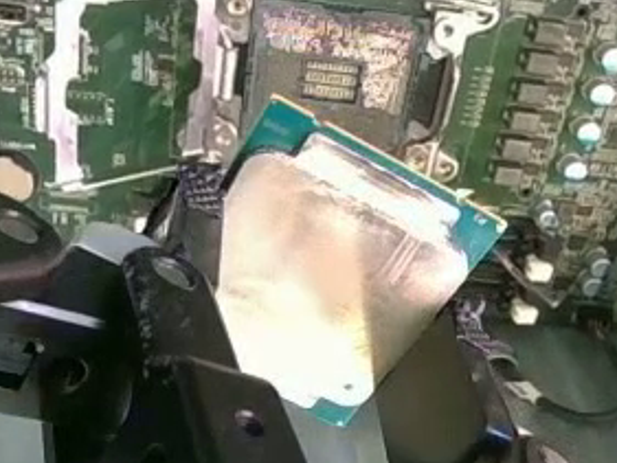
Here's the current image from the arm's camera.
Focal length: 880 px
From the camera, how far is the point at (273, 117)? Spell it out.
One hundred thirty-six millimetres.

How far is the cpu cover at pixel (137, 86) from me, looking through this camera? Spell it out.
Three hundred nine millimetres.

Less than 150 millimetres between the lens and the point at (567, 244)? (Y/N)
N.

Give an estimate of the distance between the point at (510, 185) and the cpu cover at pixel (137, 86). Spell it out.
One hundred forty millimetres.

